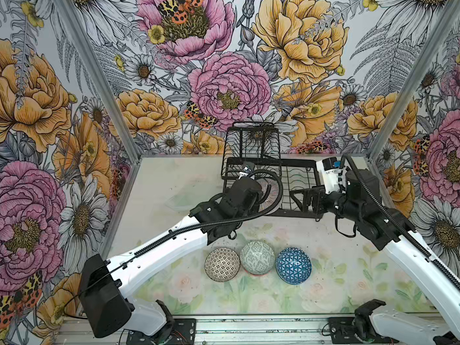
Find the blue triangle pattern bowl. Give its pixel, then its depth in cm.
(293, 266), 85.6 cm
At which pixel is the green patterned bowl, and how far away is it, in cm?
(257, 258), 88.0 cm
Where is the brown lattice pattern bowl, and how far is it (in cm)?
(222, 264), 87.9 cm
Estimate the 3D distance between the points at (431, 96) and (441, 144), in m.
0.185
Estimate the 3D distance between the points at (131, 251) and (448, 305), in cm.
55.9
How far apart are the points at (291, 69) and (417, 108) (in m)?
0.513
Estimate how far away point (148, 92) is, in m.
1.015
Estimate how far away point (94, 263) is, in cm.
42.8
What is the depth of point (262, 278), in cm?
86.5
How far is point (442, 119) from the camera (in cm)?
84.6
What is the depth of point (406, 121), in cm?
103.0
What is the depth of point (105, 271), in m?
0.422
